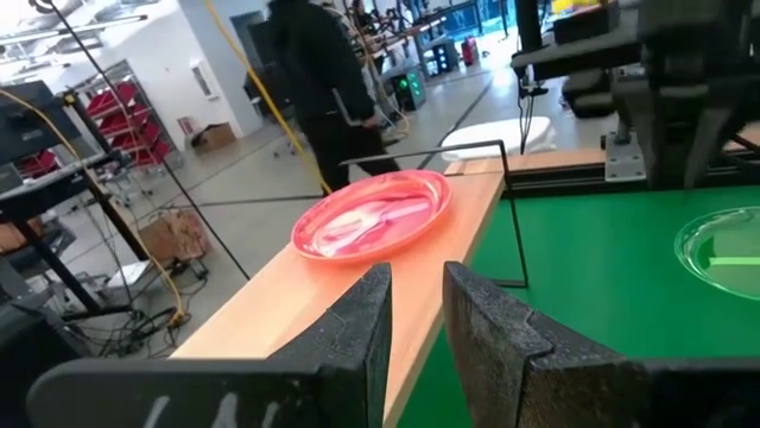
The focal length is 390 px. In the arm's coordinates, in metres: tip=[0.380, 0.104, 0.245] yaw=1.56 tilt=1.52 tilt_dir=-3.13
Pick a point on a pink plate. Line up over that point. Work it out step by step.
Pink plate: at (374, 216)
Spot straight below the gripper: below the image
Gap right in the image: about -0.043 m
Gap up in the image: about 0.242 m
Image right, in the arm's axes = (cos(yaw), sin(yaw)) = (cos(1.56), sin(1.56)) = (0.011, 1.000)
Image up, in the arm's axes = (-sin(yaw), cos(yaw)) = (-1.000, 0.011)
Move = gap right * image right + gap up * image up = -0.043 * (0.011, 1.000) + 0.242 * (-1.000, 0.011) = (-0.242, -0.040) m
Target = tip + move = (0.380, 0.104) + (-0.242, -0.040) = (0.138, 0.064) m
Distance to move = sqrt((-0.242)^2 + (-0.040)^2) = 0.245 m
Lined up before the move (within 0.02 m)? 0.245 >= 0.02, so no
